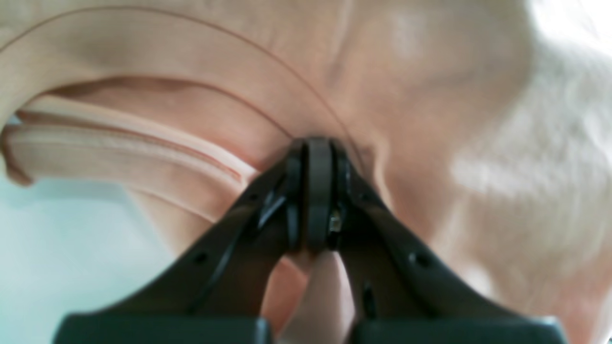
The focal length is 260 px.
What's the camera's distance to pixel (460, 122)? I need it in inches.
4.5
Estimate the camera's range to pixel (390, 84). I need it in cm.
11.5
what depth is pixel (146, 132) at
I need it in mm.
111
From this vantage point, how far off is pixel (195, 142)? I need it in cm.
11.3
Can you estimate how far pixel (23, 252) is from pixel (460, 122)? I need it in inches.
8.3
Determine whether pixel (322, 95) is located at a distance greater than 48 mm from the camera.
yes
